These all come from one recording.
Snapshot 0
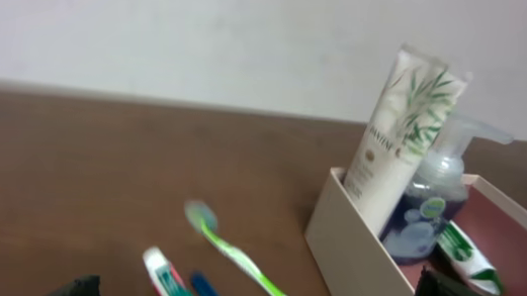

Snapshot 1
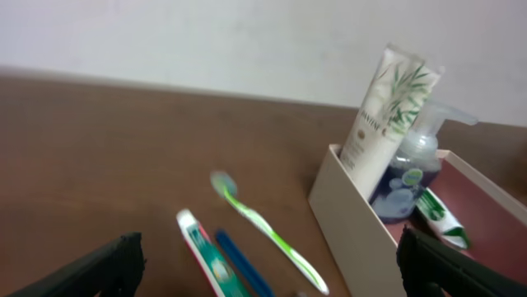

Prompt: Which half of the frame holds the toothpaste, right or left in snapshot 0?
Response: right

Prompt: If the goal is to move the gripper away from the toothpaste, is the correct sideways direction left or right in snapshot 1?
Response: left

